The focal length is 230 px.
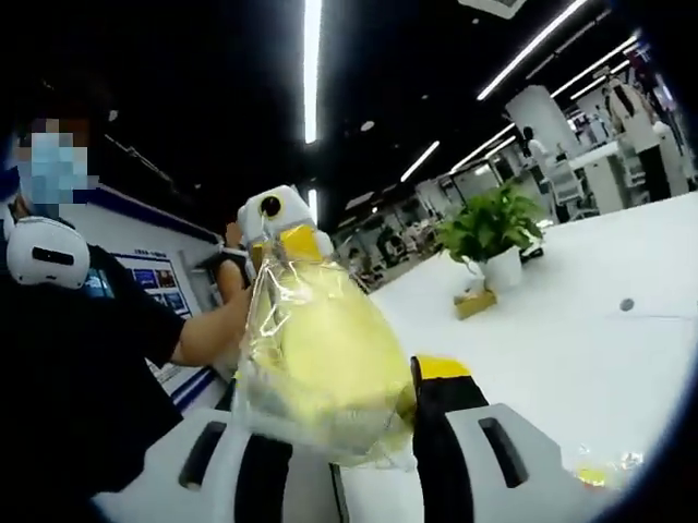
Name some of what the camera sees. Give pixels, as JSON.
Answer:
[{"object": "white table", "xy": [567, 327]}, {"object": "yellow block", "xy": [327, 360]}]

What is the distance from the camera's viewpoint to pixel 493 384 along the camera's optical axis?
12.44 inches

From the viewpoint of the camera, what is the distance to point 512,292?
0.569 metres

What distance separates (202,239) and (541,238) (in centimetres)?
366.0

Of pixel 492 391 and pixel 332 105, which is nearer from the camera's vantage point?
pixel 492 391

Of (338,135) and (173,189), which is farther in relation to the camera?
(338,135)

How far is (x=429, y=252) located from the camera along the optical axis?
17.042 ft

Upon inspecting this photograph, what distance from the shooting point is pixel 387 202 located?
5.331 metres

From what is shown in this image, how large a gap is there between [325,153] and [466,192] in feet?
10.769

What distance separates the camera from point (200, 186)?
2638 millimetres

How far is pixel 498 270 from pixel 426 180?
4952 mm

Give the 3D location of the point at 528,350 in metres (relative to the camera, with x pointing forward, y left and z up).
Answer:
(0.329, -0.352, -0.185)

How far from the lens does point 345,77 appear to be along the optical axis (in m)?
2.126

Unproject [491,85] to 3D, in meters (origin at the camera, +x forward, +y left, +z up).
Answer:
(2.566, -2.414, 2.958)

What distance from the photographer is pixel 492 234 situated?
0.541 metres

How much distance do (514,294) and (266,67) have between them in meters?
2.520

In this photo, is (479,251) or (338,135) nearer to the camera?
(479,251)

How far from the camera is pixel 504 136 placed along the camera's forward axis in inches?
152.24
